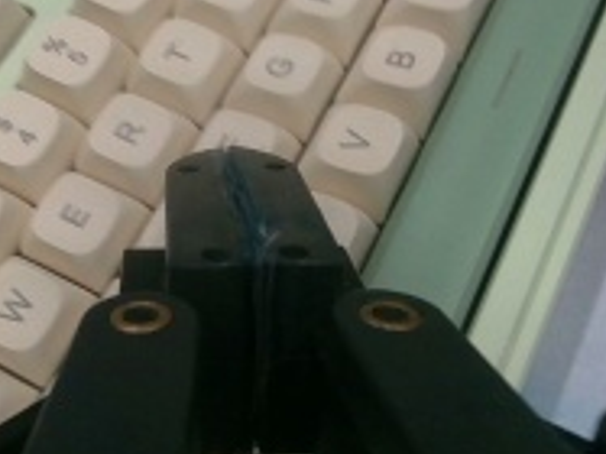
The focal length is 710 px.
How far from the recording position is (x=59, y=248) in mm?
115

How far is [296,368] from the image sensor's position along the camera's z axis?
0.09m

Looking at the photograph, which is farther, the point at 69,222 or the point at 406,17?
the point at 406,17

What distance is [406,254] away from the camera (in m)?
0.12

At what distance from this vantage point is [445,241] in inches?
4.63

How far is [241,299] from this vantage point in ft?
0.28

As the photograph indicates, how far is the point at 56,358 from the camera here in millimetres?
110

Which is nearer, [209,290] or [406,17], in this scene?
[209,290]

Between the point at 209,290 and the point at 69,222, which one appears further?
the point at 69,222

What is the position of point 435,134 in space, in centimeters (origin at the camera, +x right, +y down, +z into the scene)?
(2.2, -1.6, 12.9)

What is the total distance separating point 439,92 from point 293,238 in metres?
0.06

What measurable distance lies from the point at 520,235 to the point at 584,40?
45mm

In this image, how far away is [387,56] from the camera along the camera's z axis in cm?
13.2

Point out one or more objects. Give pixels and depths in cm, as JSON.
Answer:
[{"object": "cream letter keys", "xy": [150, 111], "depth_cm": 12.7}, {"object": "green space bar", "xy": [490, 95], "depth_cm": 12.9}]

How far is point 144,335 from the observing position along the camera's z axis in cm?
7.3

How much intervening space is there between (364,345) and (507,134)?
64 mm

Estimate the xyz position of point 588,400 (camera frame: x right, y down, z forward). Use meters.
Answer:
(0.050, 0.031, 0.133)

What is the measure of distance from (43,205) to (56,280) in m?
0.01
